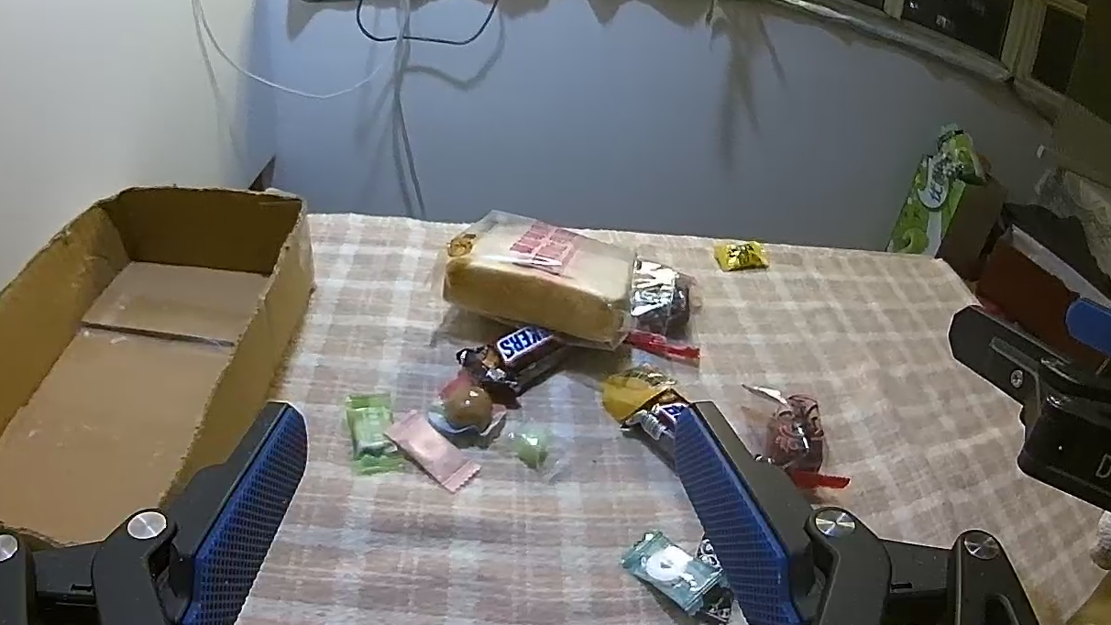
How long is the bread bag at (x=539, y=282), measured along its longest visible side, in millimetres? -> 107 mm.
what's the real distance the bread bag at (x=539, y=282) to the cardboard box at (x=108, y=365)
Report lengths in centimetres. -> 26.6 cm.
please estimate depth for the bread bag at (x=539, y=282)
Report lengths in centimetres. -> 31.5 cm.
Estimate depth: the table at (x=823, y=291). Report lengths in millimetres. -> 407 mm.
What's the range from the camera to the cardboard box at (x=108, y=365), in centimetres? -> 28.0 cm.
